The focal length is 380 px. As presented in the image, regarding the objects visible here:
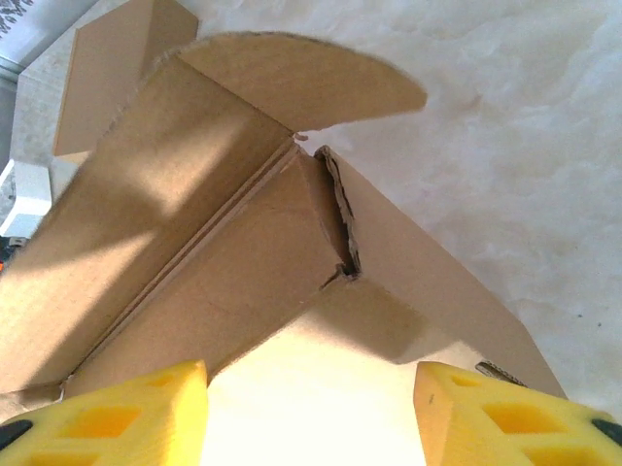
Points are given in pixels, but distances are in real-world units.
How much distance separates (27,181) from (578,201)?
1.992ft

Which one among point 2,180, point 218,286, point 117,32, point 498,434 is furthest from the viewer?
point 2,180

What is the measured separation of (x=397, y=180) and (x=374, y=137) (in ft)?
0.117

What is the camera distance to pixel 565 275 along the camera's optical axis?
0.606 feet

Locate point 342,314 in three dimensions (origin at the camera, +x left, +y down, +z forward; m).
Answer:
(-0.007, 0.017, 0.087)

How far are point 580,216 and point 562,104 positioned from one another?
0.060 meters

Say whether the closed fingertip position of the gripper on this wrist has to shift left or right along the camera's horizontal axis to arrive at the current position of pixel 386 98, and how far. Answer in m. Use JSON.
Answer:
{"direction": "right", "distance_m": 0.018}

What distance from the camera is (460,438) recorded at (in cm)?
6.8

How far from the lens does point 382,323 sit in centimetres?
9.0

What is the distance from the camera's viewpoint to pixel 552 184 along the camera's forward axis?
0.193m

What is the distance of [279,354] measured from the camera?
9.4 centimetres

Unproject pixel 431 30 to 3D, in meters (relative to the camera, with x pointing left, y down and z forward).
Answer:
(-0.078, -0.133, 0.244)

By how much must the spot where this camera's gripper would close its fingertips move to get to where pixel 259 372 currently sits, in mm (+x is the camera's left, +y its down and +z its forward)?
(14, -1, 4)

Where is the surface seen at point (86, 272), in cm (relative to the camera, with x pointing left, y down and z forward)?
(6.6, 1.0, 11.1)

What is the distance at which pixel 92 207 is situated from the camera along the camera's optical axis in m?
0.096

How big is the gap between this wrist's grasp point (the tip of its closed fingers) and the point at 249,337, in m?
0.019

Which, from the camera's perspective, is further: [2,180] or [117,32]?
[2,180]

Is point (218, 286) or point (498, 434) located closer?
point (498, 434)

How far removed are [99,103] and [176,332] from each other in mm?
348

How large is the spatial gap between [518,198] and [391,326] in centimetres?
14.9

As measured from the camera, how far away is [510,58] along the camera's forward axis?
0.702 ft

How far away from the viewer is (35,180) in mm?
515

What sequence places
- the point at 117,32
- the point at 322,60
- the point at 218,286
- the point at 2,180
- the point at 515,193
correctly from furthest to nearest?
the point at 2,180, the point at 117,32, the point at 515,193, the point at 218,286, the point at 322,60

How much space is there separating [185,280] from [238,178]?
3.6 centimetres

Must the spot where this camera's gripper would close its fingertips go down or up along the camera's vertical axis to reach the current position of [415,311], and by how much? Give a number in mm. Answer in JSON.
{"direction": "up", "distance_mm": 18}

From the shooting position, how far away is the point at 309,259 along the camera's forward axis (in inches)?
3.45

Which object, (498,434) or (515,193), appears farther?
(515,193)
